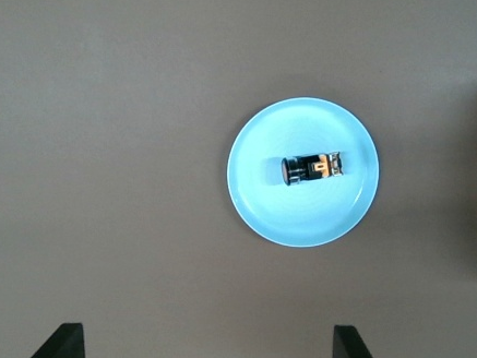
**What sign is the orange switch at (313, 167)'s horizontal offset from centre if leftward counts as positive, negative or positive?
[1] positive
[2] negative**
2

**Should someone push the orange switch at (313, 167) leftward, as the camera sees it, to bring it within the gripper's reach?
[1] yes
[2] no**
1

